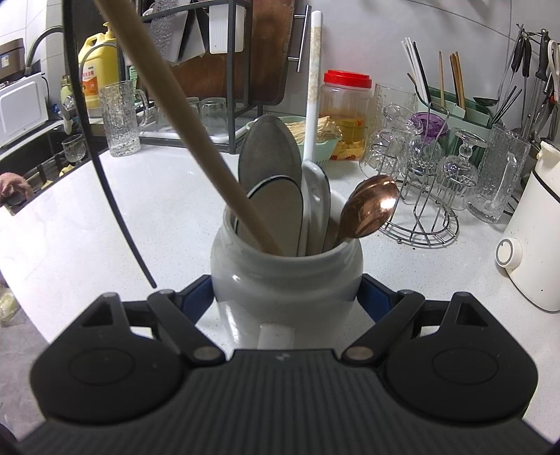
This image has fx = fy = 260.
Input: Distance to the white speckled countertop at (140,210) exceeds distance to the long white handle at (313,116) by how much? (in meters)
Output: ~0.180 metres.
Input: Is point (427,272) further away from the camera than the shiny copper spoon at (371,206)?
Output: Yes.
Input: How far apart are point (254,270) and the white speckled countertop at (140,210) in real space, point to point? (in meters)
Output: ~0.300 metres.
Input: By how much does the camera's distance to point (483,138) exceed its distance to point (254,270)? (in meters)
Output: ~0.248 metres.
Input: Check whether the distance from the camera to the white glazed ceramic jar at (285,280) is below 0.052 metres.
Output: No.
